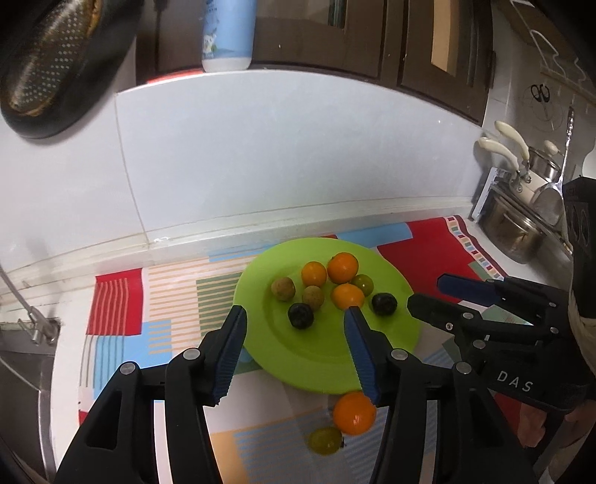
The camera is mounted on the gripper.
- Report the point-to-point distance between the green plate at [328, 365] and the green fruit at [363, 284]. Use millimetres.
- About 109 millimetres.
- Okay, the surface at [271, 166] versus the yellow-green fruit at [326, 440]: which one's closer to the camera?
- That would be the yellow-green fruit at [326, 440].
- Give me the depth of the surface at [114, 240]. Use millimetres.
- Depth: 246 millimetres.
- is the surface at [399, 201] further away than 900 millimetres from cam
- no
- Given 200 millimetres, is the green fruit at [363, 284] nearer the camera than that?
- no
- Work out whether the surface at [242, 146] or the green plate at [328, 365] is the more distant one.
- I think the surface at [242, 146].
- Is the separation between the surface at [230, 90] and the camera under 290 millimetres?
- yes
